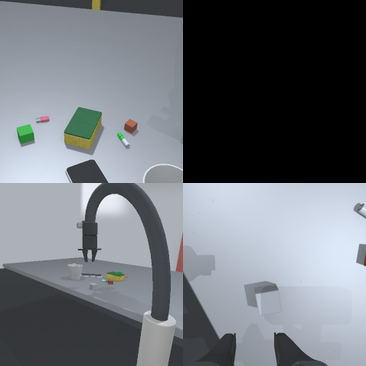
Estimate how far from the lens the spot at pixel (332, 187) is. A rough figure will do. 29 centimeters
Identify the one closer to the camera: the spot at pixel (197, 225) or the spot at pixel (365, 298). the spot at pixel (197, 225)
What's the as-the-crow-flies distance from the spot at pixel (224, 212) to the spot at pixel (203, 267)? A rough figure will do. 7 centimeters
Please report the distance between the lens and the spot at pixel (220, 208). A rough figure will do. 28 centimeters
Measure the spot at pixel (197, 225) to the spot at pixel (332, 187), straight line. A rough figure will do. 16 centimeters
